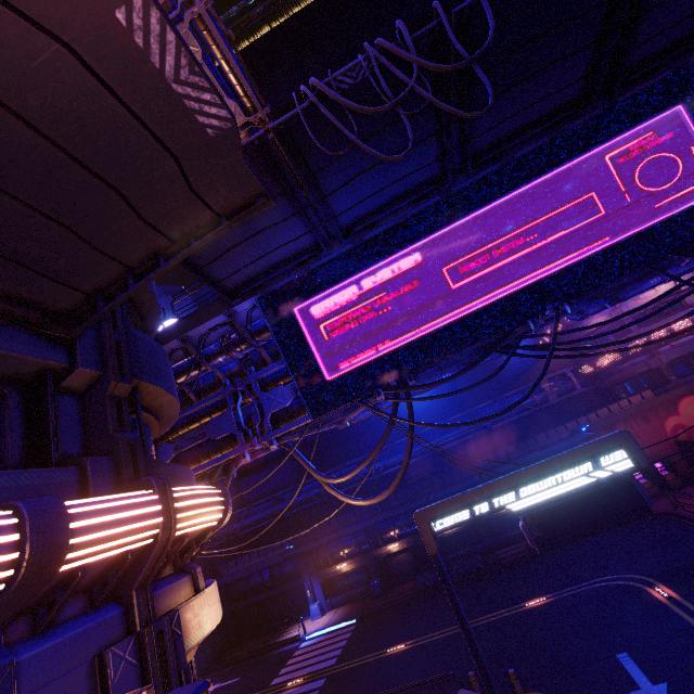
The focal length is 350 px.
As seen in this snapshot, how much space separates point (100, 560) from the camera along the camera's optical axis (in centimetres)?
431

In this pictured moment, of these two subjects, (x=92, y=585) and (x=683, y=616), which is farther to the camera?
(x=683, y=616)

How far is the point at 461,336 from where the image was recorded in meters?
10.4

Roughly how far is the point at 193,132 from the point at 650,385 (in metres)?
36.6

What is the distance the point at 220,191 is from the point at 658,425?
114 feet

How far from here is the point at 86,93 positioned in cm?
344

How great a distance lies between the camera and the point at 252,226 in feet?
31.9

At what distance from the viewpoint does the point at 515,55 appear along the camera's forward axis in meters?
8.15

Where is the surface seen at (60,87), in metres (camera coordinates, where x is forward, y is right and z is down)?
(3.33, -2.75, -2.49)

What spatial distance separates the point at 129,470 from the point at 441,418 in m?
47.6

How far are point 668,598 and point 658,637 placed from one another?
2588mm

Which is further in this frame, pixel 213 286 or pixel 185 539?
pixel 213 286

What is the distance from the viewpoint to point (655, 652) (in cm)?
1184

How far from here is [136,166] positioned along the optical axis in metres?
4.23

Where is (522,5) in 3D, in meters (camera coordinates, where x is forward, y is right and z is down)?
(7.22, 3.65, -7.10)

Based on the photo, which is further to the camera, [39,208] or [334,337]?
[334,337]

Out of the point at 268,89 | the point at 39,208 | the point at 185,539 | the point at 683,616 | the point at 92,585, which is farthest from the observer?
the point at 268,89

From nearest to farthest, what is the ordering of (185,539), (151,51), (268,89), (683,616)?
(151,51), (185,539), (683,616), (268,89)

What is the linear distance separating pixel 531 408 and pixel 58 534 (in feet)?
101

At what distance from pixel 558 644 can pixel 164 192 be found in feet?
67.1

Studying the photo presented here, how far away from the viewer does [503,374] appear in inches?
1553

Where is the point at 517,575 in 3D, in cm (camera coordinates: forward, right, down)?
(2216, 1091, 1457)

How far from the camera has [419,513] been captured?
28.3 ft
